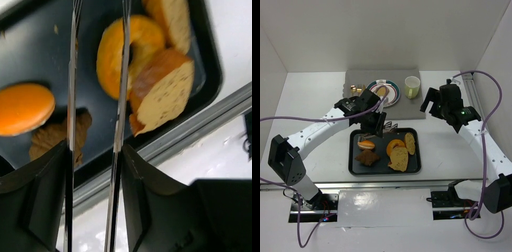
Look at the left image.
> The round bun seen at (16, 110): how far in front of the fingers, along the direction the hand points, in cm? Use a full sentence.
To be level with the round bun seen at (16, 110), the gripper must still advance 7.4 centimeters.
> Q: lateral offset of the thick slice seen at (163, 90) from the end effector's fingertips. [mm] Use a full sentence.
Laterally, the thick slice seen at (163, 90) lies away from the gripper tips by 75 millimeters right.
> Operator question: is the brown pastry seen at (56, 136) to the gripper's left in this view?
yes
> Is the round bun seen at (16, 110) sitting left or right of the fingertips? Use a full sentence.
Aligning the TCP with the round bun seen at (16, 110) requires a shift to the left.
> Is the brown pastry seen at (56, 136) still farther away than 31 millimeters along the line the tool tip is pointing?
yes
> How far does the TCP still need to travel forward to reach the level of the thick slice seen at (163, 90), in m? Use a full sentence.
Along where the gripper points, the separation between its tips and the thick slice seen at (163, 90) is 0.104 meters.
